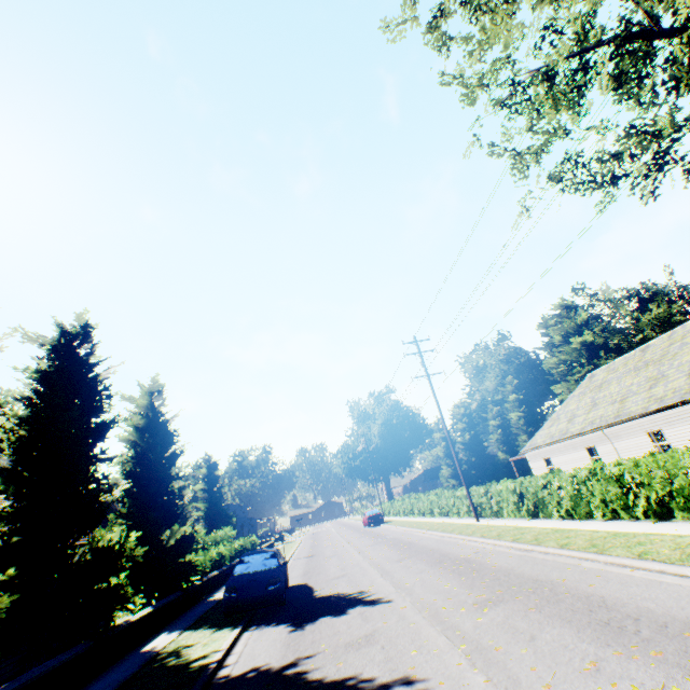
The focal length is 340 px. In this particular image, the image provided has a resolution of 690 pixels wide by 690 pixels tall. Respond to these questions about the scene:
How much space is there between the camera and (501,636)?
554 centimetres

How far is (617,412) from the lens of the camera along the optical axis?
2139 cm

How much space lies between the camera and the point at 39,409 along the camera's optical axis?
10508 millimetres

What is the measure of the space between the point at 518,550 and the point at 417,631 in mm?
6210

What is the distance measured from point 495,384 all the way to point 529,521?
56994 millimetres

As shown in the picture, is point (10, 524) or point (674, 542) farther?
point (10, 524)

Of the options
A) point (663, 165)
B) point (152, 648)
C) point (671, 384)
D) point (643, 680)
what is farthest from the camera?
point (671, 384)

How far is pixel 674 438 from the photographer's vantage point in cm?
1800

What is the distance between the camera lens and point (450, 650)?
550 centimetres

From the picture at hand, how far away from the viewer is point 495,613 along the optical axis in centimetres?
648

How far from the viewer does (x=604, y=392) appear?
24.4 meters

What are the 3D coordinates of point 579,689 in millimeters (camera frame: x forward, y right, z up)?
(3869, 2630, -3863)

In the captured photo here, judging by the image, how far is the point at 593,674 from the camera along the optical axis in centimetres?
407

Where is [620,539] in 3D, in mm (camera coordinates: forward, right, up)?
(8953, 7149, -5050)

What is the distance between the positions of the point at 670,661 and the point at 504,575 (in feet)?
17.4

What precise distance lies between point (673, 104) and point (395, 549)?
20.9 m

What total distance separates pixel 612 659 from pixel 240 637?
8.54 meters

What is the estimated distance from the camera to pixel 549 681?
411cm

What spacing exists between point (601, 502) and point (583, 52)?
650 inches

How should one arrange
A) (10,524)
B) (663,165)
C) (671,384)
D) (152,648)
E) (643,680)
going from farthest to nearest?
(671,384), (663,165), (152,648), (10,524), (643,680)

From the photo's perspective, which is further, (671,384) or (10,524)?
(671,384)

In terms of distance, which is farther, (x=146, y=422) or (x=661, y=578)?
(x=146, y=422)

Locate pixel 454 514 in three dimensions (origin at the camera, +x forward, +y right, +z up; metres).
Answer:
(24.30, 7.71, -11.96)
